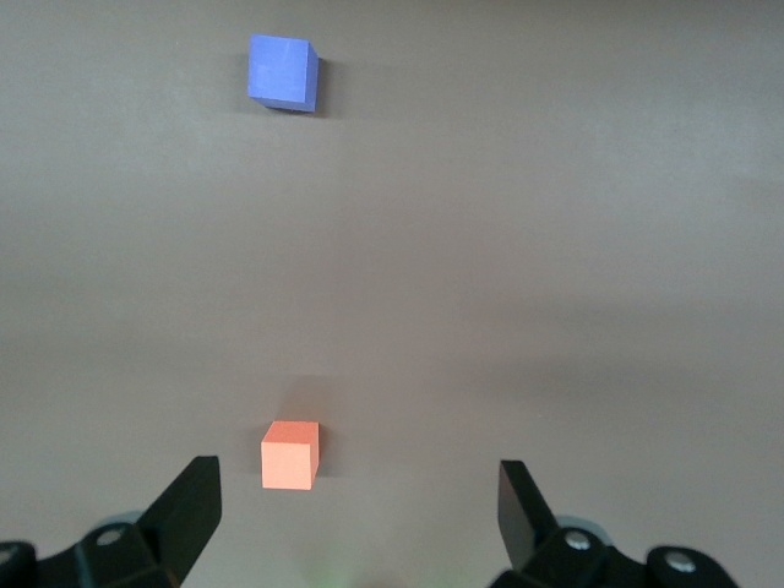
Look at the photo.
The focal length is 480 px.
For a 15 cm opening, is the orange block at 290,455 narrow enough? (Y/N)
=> Y.
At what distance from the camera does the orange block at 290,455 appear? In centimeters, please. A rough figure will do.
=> 58
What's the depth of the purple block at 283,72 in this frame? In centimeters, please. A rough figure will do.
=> 48
